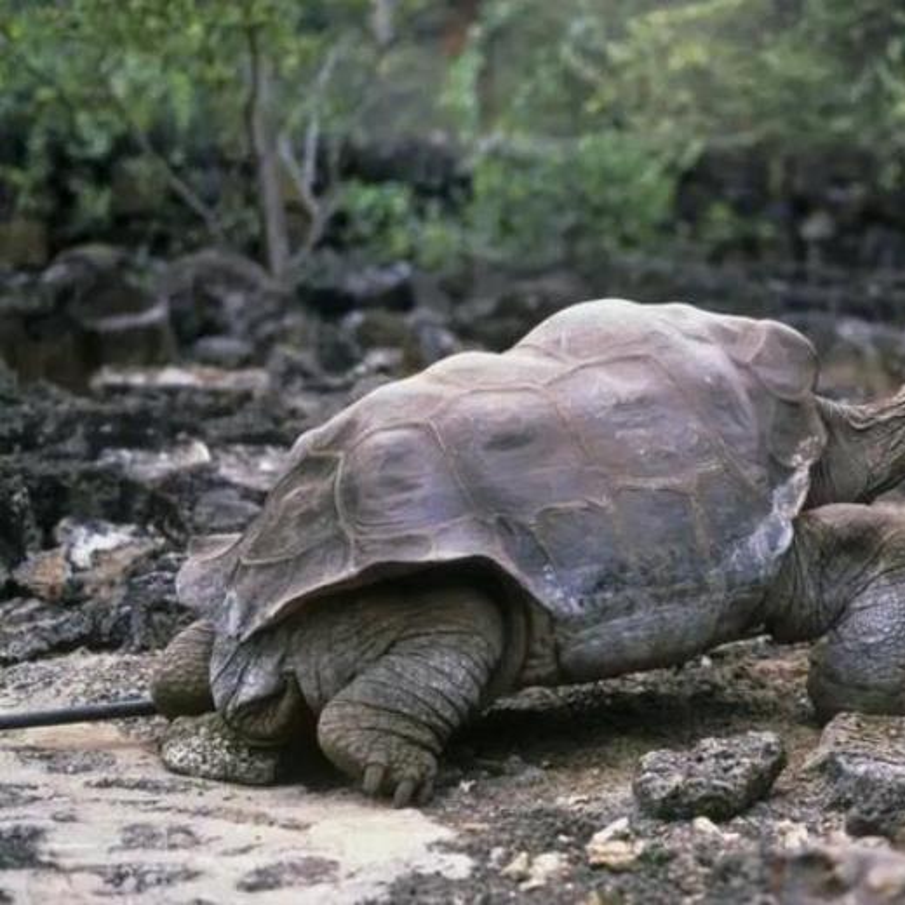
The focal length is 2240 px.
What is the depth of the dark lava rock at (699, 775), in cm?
436.7
